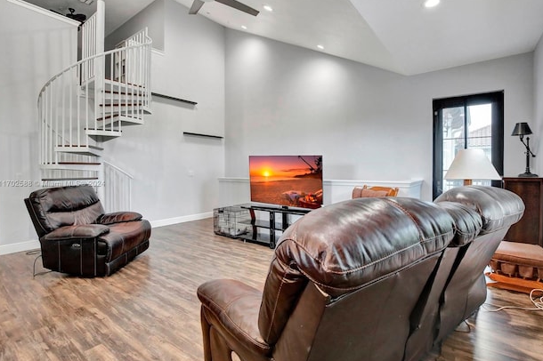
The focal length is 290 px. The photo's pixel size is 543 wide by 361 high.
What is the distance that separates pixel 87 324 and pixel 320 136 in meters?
4.90

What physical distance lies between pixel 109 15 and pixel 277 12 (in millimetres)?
4564

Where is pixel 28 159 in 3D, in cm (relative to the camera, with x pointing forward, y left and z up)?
(450, 375, 32)

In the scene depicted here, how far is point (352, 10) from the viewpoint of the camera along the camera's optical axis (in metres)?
3.35

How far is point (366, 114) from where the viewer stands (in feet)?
17.6

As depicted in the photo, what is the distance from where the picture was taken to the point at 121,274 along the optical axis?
11.1 ft

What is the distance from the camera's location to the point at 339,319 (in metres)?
0.82

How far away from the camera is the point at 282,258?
77cm

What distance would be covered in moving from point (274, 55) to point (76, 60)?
3866mm

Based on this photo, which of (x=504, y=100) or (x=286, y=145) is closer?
(x=504, y=100)

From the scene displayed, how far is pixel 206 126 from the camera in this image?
7.16 meters

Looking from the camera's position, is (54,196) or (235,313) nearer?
(235,313)

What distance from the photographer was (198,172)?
22.8 feet

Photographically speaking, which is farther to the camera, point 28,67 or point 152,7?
point 152,7

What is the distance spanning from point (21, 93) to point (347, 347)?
18.7 feet

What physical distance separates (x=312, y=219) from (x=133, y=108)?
15.5ft

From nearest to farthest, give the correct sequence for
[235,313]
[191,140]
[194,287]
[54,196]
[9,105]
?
[235,313] < [194,287] < [54,196] < [9,105] < [191,140]

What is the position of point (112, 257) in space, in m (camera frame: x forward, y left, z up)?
(3.32, 1.83, -0.89)

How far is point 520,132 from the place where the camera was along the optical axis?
3454 millimetres

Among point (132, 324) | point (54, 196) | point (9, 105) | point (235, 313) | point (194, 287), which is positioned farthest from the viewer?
point (9, 105)

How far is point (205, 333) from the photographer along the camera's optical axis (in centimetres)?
145

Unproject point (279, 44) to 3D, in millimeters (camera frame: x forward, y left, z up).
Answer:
(6491, -173, 3074)

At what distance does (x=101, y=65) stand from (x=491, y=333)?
577 centimetres
